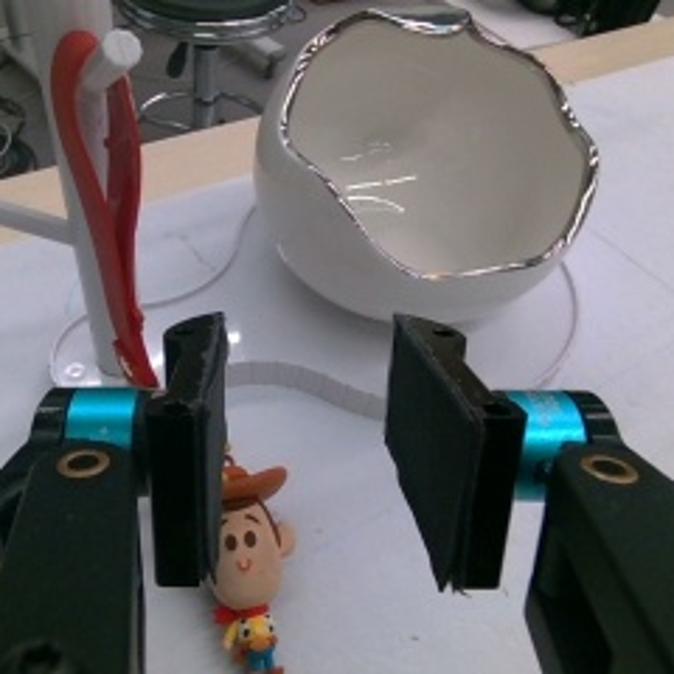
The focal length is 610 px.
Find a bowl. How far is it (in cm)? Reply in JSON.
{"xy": [425, 153], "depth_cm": 29.7}
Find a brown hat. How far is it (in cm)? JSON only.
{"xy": [242, 484], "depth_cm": 20.0}
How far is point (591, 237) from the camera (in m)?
0.346
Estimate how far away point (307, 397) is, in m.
0.260
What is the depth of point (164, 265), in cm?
30.2
